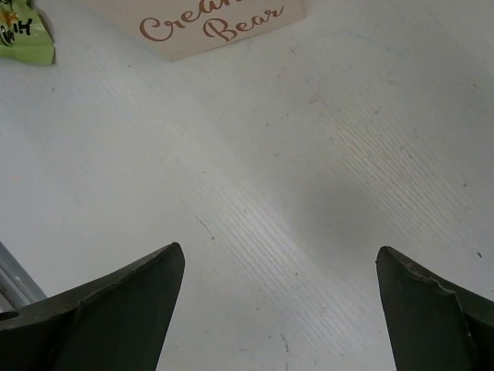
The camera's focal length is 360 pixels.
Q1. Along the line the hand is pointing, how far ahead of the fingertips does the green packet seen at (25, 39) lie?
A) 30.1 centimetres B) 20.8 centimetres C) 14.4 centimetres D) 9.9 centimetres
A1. B) 20.8 centimetres

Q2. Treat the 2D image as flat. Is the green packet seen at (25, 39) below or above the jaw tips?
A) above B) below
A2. A) above

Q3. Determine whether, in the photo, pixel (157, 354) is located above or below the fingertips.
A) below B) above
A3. A) below

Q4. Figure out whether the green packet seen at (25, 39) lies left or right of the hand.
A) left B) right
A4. A) left

